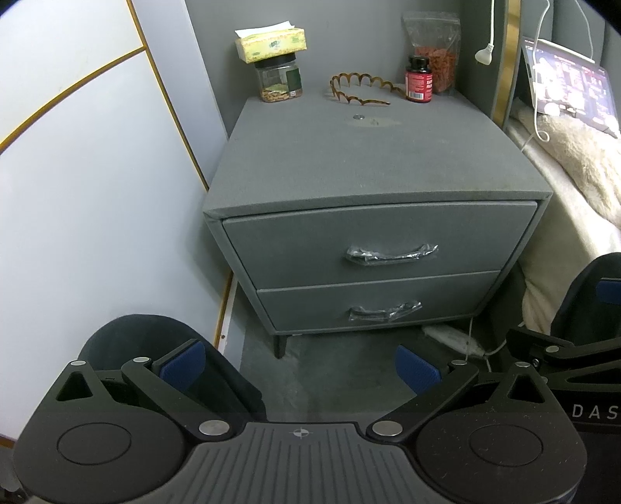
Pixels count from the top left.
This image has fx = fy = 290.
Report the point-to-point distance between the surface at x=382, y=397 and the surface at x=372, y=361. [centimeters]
~9.1 centimetres
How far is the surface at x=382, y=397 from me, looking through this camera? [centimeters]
~63.1 centimetres
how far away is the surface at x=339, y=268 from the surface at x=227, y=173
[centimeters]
~19.7 centimetres
